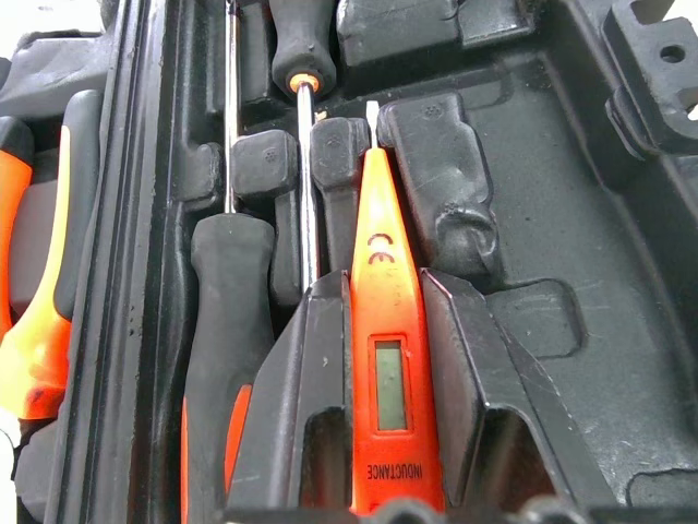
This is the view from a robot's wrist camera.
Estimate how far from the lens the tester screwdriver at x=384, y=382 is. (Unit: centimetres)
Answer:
Around 8.2 cm.
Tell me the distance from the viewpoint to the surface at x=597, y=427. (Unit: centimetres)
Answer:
About 9.3 cm.
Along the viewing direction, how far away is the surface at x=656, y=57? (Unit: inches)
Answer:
I'd say 3.8 in.
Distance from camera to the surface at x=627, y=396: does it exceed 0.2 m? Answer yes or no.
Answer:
No
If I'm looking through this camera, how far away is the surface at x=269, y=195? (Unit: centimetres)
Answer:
Roughly 11.5 cm from the viewpoint.
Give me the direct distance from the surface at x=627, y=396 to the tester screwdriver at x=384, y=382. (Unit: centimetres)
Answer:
approx 5.6 cm
